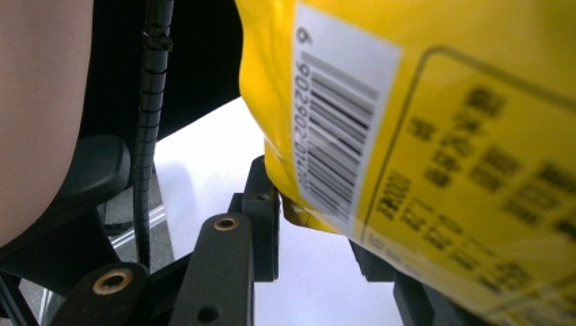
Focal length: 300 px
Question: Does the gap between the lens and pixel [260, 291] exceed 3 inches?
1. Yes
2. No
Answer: 1

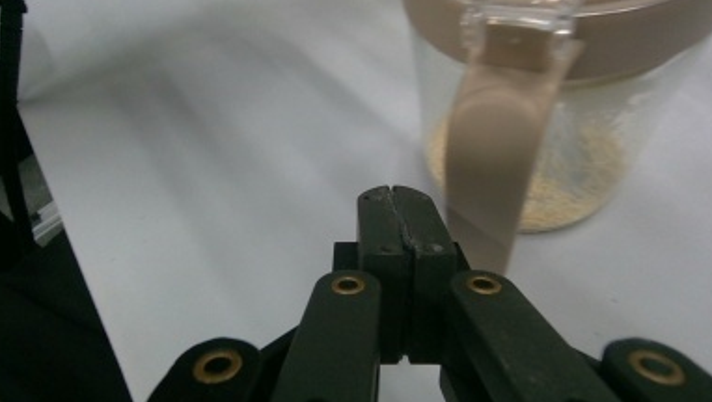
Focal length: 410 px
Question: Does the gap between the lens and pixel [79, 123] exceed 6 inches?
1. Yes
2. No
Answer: 1

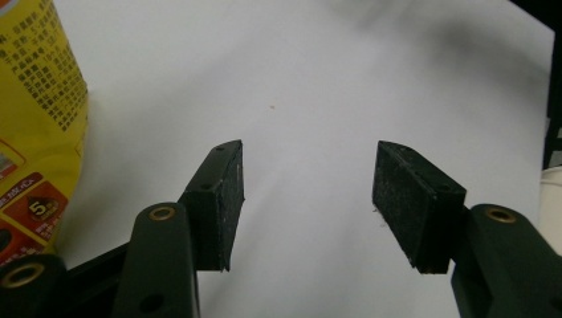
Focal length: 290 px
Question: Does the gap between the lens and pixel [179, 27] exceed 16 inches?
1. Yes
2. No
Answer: 2

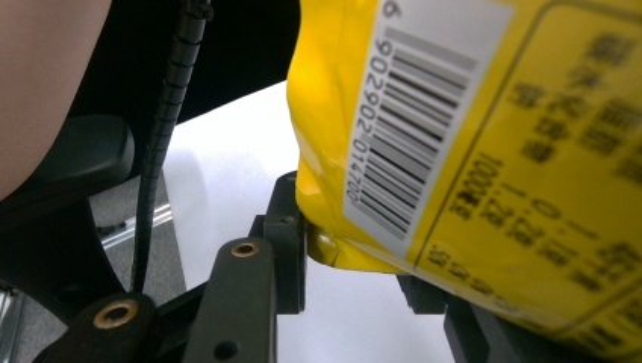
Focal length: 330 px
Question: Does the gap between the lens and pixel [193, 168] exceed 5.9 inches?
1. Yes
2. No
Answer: 1

